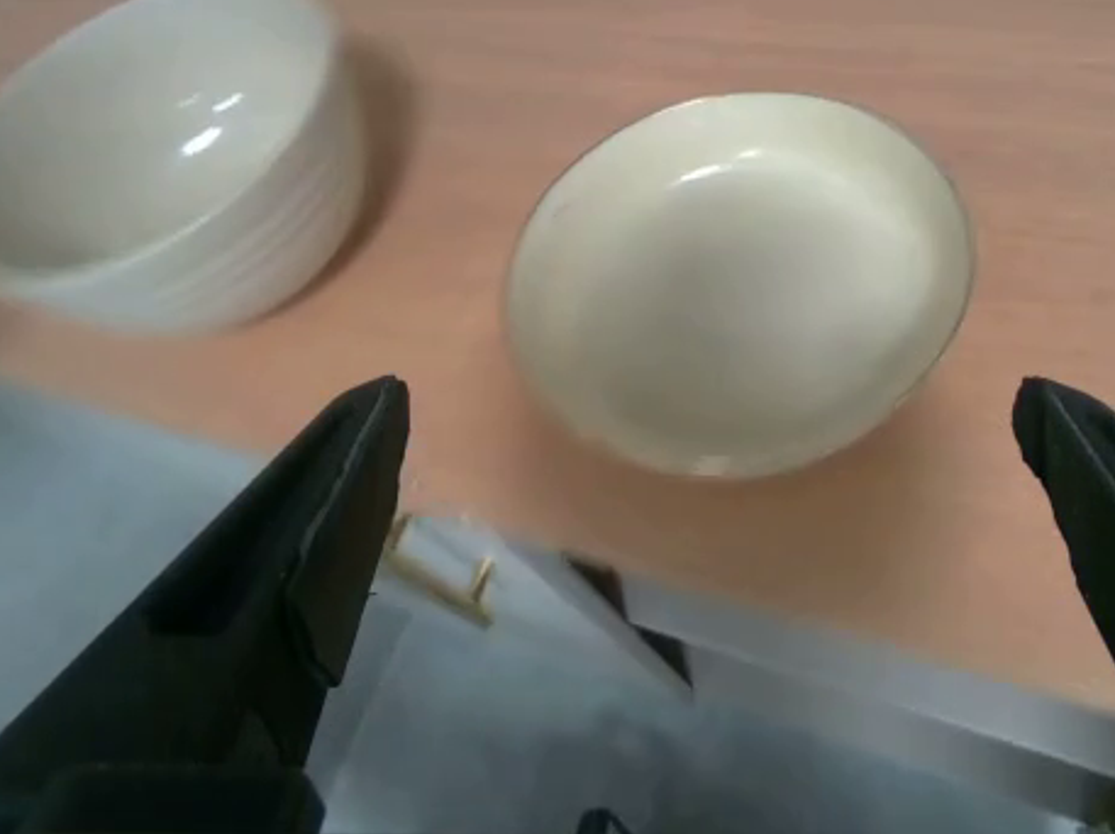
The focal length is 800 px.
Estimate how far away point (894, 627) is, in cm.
21.2
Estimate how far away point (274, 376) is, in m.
0.296
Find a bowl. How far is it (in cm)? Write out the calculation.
Pixel: (740, 286)
Endpoints: (508, 285), (969, 285)
Apparent span = 969 - 508 = 461 px
True span: about 14.8 cm
Distance = focal length * true span / apparent span = 800 * 14.8 / 461 = 25.7 cm
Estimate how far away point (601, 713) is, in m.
0.978
